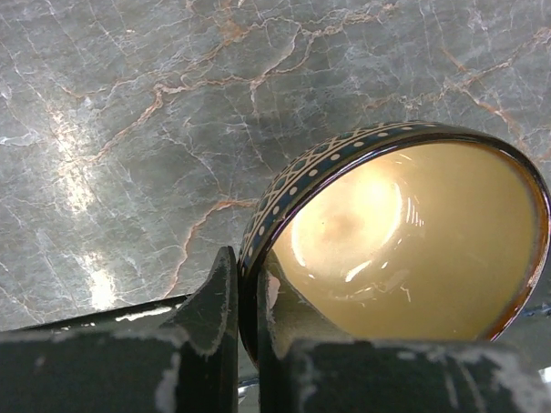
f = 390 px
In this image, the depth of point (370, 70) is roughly 0.220 m.
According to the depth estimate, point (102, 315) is 0.208 m from the camera.
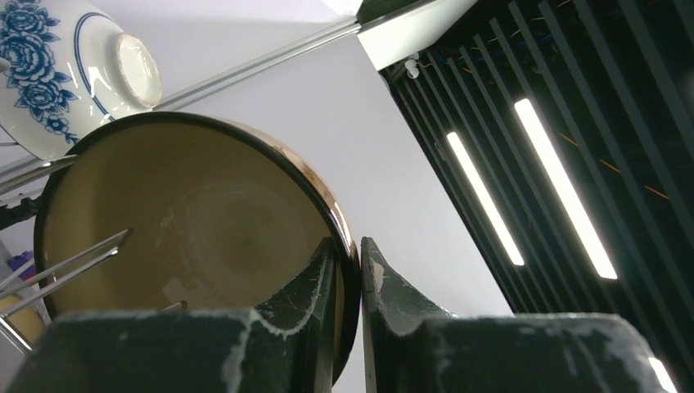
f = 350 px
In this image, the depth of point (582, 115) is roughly 1.833 m.
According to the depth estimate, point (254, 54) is 0.853 m from the camera.
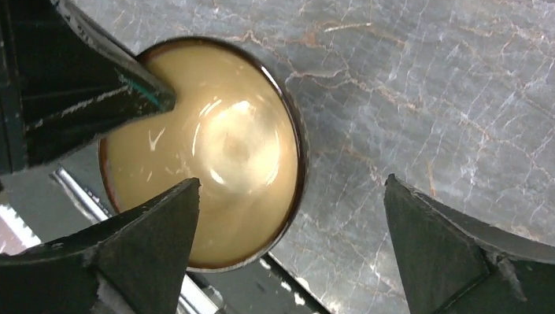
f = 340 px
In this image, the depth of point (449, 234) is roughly 0.085 m.
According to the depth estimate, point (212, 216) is 0.195 m from the camera.
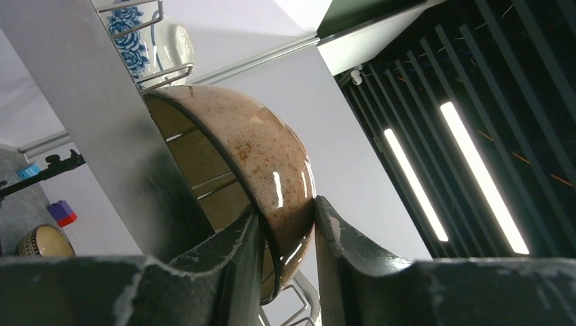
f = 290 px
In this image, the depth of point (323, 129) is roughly 1.012 m.
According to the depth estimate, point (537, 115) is 1.559 m from the camera.
